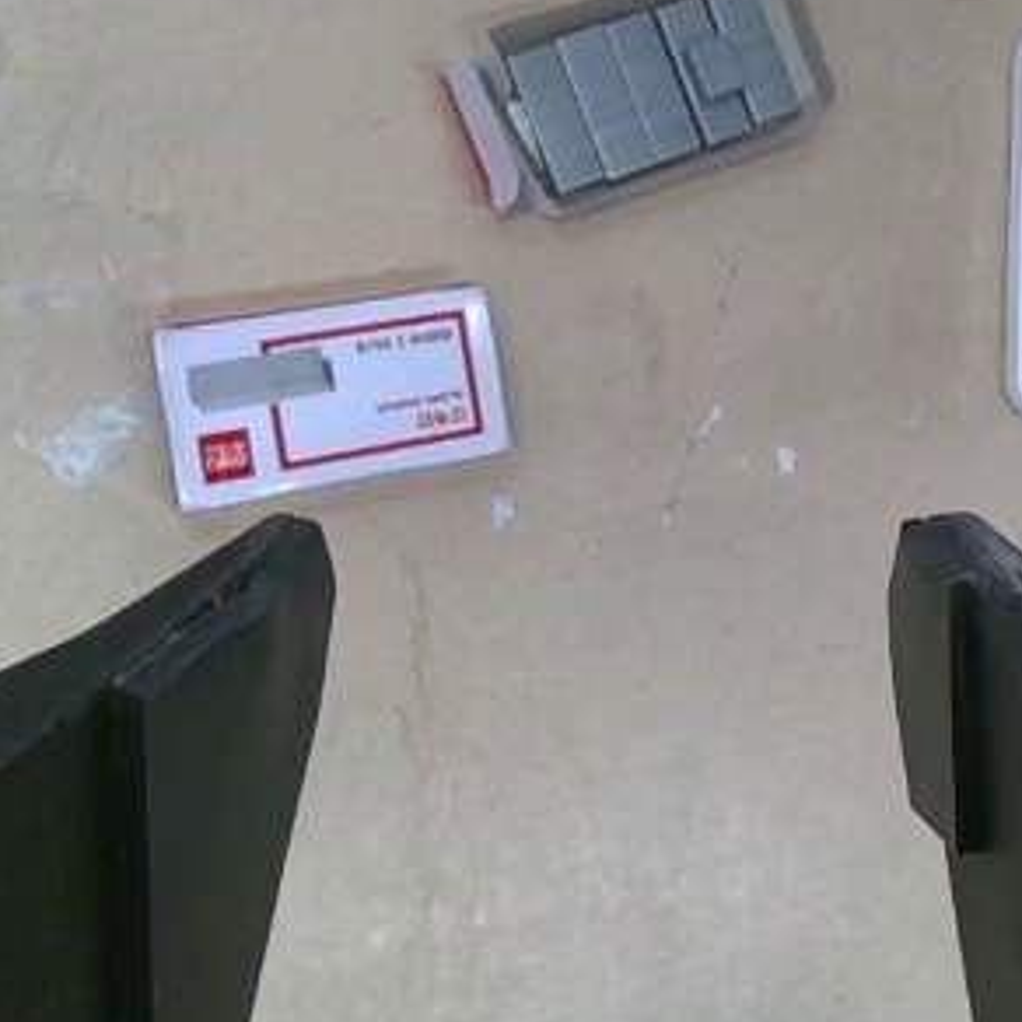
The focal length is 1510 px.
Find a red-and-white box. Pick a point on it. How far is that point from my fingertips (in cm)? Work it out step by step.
Where the fingertips would meet: at (629, 549), depth: about 14.8 cm
Red-and-white box: at (330, 393), depth: about 30.8 cm
Ahead = object depth - fingertip depth = 30.8 - 14.8 = 16.0 cm
Right of the fingertips: about -7.0 cm
Down from the fingertips: about -0.5 cm
Distance = sqrt(ahead^2 + right^2 + down^2) = sqrt(16.0^2 + (-7.0)^2 + (-0.5)^2) = 17.5 cm
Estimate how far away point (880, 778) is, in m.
0.37
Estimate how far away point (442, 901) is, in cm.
32.2
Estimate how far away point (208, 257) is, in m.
0.32
